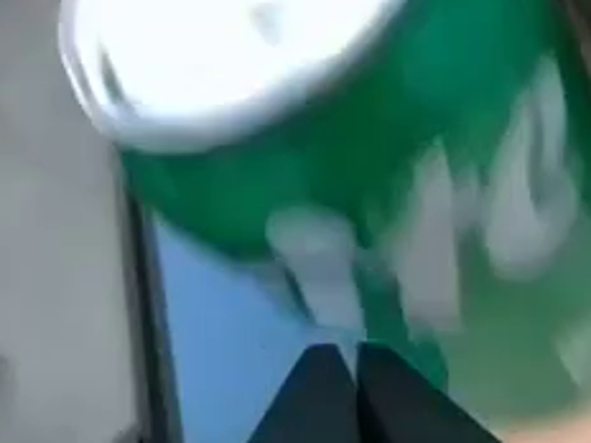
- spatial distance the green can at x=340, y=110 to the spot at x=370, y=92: 0.4cm.
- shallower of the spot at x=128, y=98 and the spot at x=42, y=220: The spot at x=128, y=98.
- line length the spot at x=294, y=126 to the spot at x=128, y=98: 2.2cm.
